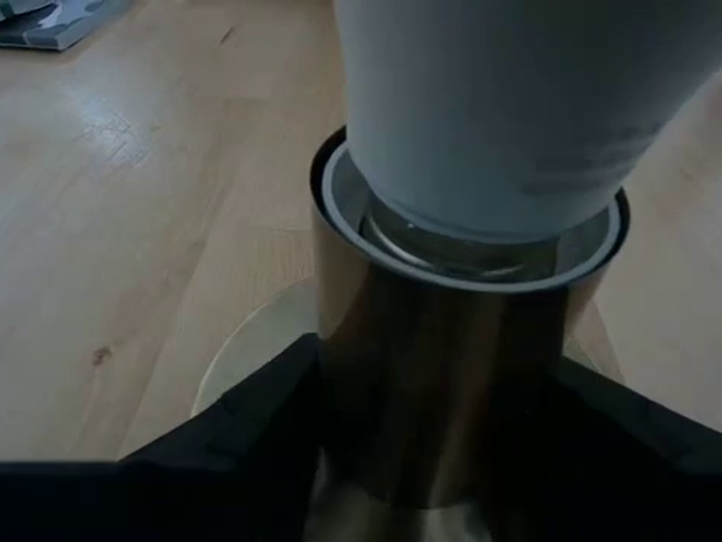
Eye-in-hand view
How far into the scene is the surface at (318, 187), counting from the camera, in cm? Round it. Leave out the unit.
7

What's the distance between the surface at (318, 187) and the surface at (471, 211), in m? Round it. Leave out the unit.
0.02

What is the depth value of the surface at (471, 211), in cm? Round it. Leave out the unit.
6

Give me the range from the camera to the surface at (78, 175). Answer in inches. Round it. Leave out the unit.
8

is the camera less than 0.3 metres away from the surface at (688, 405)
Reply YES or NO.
YES.

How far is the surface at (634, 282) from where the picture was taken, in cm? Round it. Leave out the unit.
16

